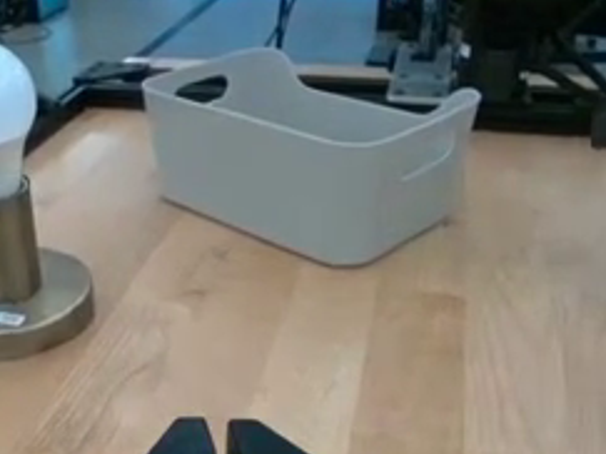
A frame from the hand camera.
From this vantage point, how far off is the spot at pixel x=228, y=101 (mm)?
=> 645
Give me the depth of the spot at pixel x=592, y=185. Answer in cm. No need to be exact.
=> 65
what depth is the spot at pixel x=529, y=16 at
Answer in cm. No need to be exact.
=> 71
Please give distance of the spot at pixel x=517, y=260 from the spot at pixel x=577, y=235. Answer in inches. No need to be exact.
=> 2
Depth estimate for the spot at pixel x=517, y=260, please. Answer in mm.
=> 534
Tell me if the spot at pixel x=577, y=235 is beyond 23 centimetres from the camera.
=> Yes.
